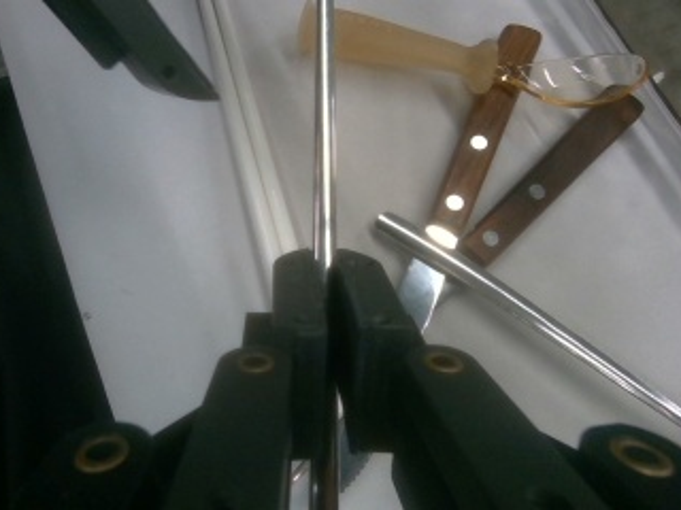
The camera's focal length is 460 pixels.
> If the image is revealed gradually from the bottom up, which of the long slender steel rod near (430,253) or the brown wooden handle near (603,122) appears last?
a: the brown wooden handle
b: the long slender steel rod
a
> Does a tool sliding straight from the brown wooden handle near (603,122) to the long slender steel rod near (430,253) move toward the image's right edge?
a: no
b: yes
a
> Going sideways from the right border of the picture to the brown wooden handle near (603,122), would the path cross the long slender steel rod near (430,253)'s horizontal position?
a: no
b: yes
a
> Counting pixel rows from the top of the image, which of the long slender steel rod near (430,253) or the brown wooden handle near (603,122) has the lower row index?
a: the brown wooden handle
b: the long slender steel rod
a
